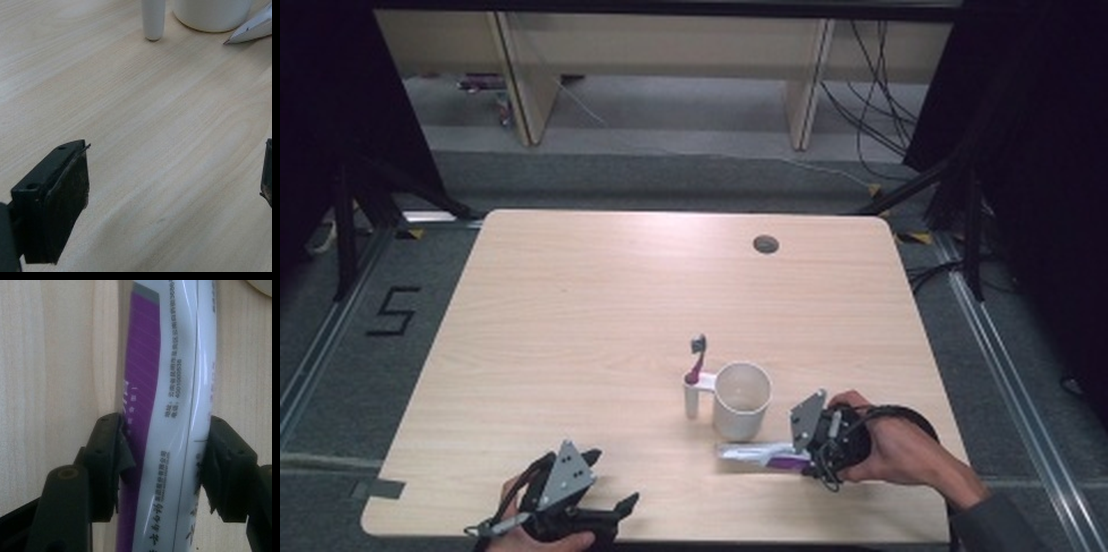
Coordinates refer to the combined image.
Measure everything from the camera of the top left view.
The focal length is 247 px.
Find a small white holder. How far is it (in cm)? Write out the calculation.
Pixel: (152, 19)
Edge pixels: (143, 20), (163, 20)
Apparent span = 163 − 143 = 20 px
Physical span ≈ 1.6 cm
Distance = focal length × physical span ÷ apparent span = 247 × 1.6 ÷ 20 = 19.8 cm
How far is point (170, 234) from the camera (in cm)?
12.1
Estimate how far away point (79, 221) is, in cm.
12.3
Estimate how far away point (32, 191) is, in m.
0.064
